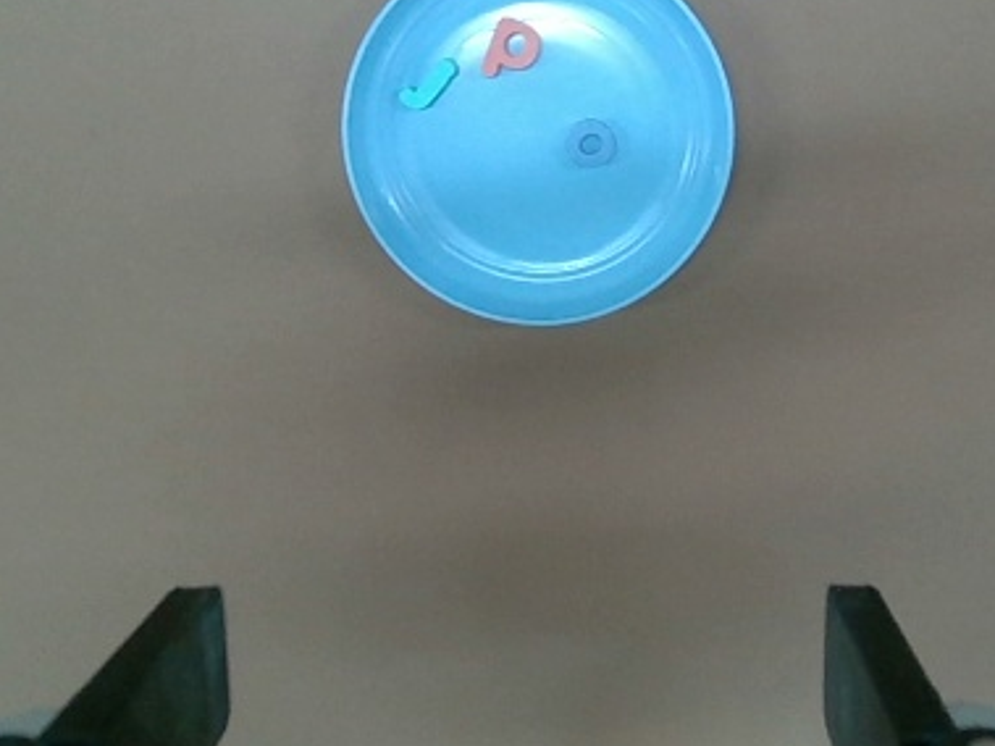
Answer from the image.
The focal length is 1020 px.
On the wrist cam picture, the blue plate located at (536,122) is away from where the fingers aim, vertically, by 8 centimetres up.
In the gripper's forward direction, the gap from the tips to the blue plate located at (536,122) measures 37 centimetres.
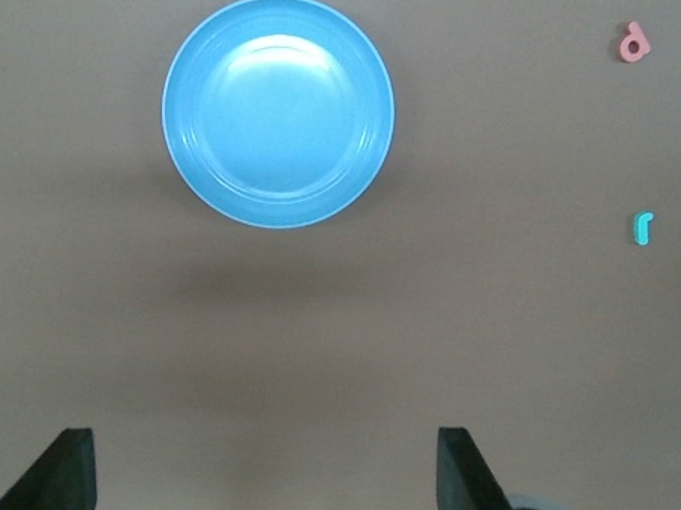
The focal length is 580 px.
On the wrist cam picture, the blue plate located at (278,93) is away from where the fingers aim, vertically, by 14 centimetres up.
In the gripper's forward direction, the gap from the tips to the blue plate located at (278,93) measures 36 centimetres.
